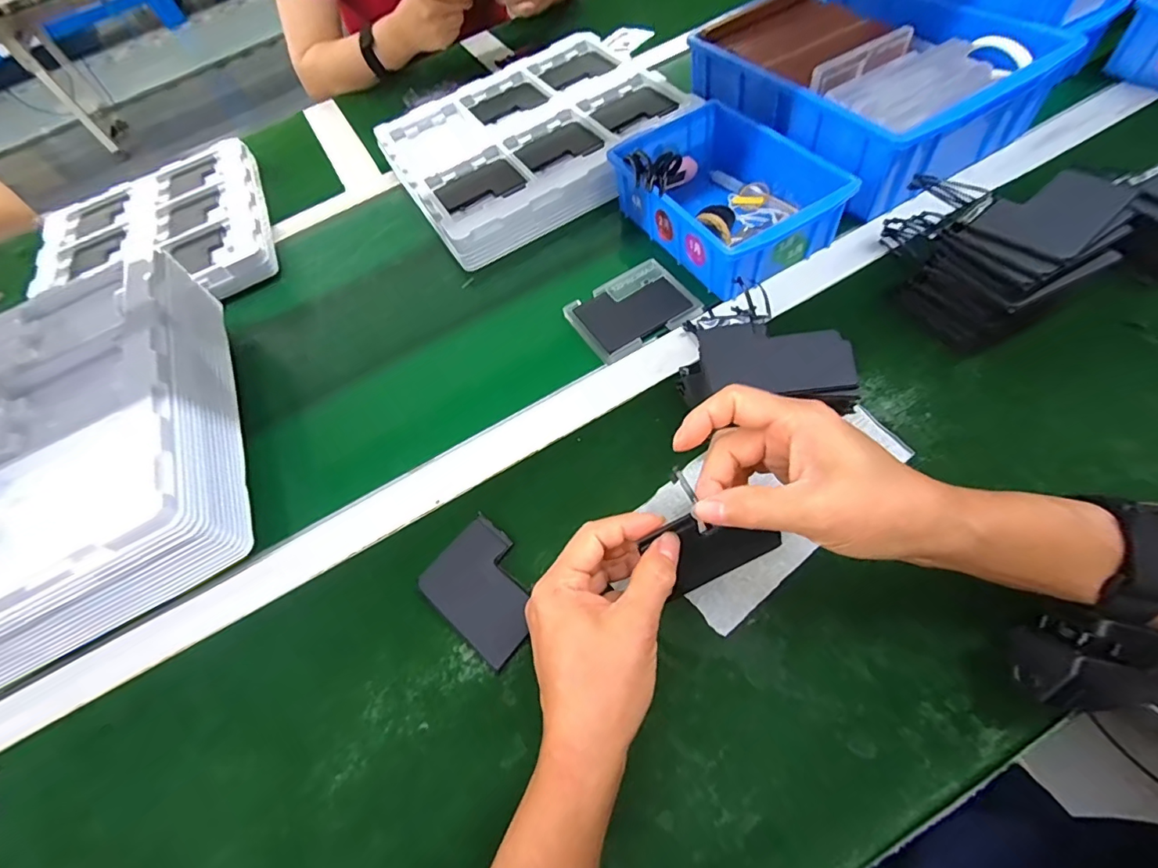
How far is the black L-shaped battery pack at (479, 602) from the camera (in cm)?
34.5
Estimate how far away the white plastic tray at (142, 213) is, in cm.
63.9
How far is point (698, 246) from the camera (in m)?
0.449
